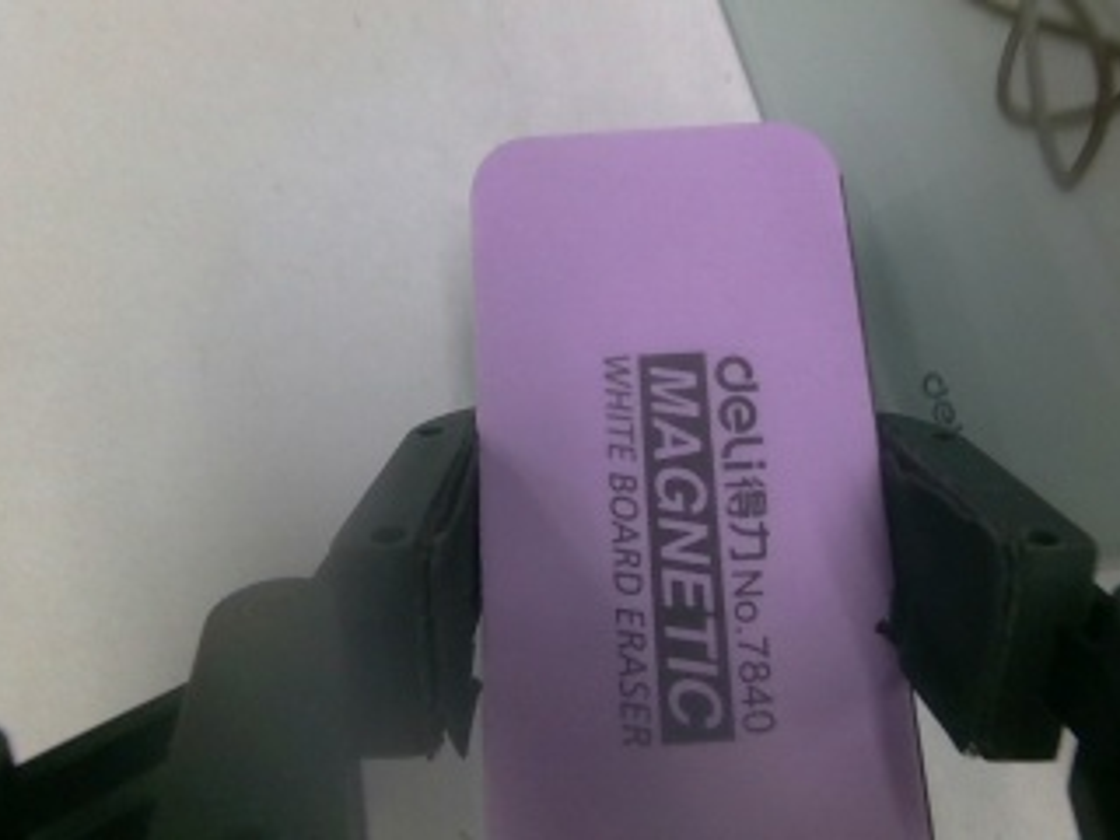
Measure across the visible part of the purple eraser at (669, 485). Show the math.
Actual size: about 4.3 cm
Edge pixels: (486, 489), (878, 481)
Size in the image = sqrt((878 - 486)^2 + (489 - 481)^2) = 392 px
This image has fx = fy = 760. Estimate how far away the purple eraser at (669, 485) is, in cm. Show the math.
Distance = focal length * actual size / size in the image = 760 * 4.3 / 392 = 8.3 cm
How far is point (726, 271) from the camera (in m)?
0.086
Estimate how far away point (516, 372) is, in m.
0.086
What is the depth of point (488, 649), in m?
0.082
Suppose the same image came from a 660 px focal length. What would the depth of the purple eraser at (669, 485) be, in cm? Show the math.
Distance = focal length * actual size / size in the image = 660 * 4.3 / 392 = 7.2 cm
